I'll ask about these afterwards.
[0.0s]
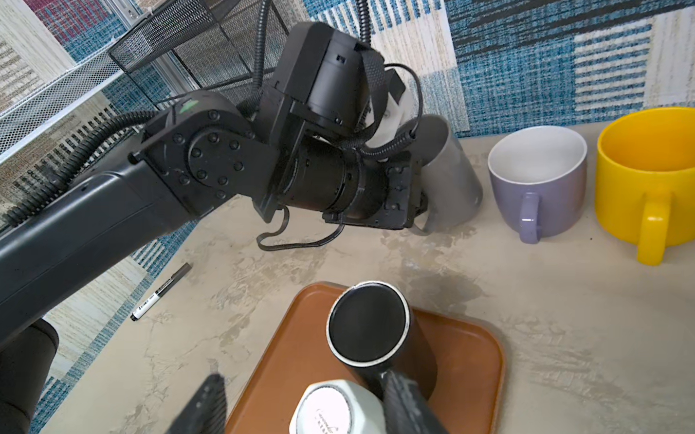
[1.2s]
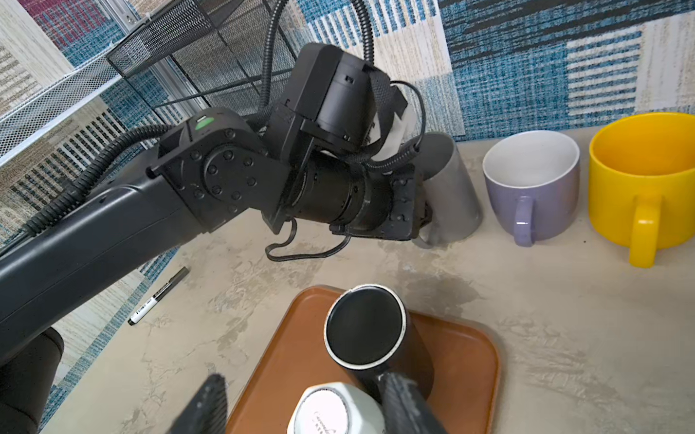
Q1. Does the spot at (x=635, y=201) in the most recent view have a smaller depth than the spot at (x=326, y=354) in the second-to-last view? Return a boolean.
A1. true

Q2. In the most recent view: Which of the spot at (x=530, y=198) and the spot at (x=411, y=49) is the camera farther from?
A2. spot at (x=411, y=49)

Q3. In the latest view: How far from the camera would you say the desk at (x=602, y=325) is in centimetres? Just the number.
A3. 33.2

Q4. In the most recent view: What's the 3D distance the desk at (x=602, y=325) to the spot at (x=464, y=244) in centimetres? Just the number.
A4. 15.0

